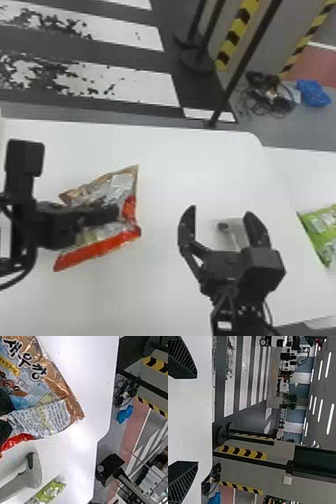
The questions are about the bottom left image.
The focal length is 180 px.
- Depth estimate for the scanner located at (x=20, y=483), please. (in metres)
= 0.46
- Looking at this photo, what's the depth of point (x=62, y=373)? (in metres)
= 0.41
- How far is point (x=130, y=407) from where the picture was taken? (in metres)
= 2.87
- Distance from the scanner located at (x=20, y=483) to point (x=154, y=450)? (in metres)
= 8.74
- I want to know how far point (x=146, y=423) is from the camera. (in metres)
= 4.52
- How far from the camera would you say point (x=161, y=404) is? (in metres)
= 2.52
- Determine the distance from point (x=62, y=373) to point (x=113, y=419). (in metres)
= 2.49
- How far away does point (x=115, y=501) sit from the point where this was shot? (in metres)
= 3.33
